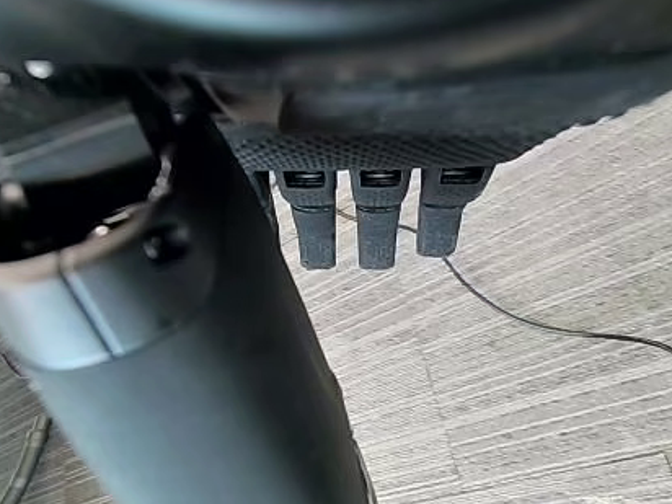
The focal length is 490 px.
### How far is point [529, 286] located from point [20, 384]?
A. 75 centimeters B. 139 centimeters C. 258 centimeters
B

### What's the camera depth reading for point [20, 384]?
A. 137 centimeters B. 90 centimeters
A

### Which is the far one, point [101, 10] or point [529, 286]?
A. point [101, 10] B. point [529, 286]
B

